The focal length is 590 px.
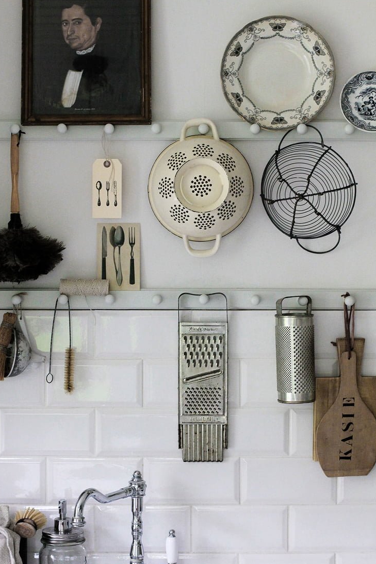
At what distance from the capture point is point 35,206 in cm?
165

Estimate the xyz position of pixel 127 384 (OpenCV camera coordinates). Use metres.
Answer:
(-0.16, 0.28, 1.62)

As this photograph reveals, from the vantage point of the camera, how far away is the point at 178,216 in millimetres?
1562

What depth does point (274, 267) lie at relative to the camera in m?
1.64

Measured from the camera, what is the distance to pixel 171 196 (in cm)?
156

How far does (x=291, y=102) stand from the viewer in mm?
1622

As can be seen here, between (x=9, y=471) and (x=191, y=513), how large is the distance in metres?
0.51

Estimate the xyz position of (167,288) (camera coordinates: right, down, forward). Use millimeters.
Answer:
(-55, 19, 1633)

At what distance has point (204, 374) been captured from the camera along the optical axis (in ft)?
5.22

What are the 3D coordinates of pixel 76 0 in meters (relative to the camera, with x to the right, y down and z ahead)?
(-0.30, -0.77, 1.62)

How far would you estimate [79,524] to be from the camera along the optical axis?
143cm

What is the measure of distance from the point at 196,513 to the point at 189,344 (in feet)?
1.52

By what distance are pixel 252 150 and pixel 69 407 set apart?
87 cm

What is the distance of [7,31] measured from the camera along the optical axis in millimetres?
1645

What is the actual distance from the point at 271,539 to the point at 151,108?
4.02ft

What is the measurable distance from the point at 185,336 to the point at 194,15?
881 millimetres

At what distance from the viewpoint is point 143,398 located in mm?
1622

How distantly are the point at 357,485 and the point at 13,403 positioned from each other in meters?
0.97
